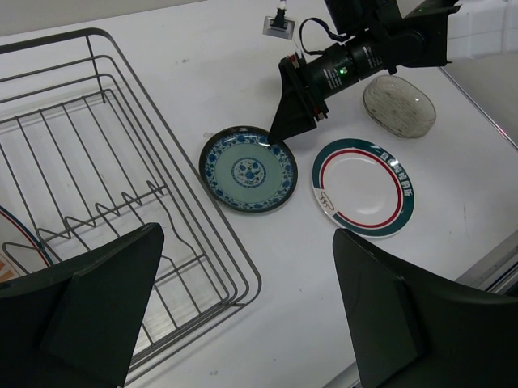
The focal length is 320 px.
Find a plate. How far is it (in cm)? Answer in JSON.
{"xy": [362, 185], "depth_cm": 52.4}
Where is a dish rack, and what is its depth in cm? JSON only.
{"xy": [95, 166], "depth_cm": 45.1}
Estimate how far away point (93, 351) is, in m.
0.091
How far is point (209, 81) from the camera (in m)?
0.562
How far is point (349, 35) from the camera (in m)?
0.410
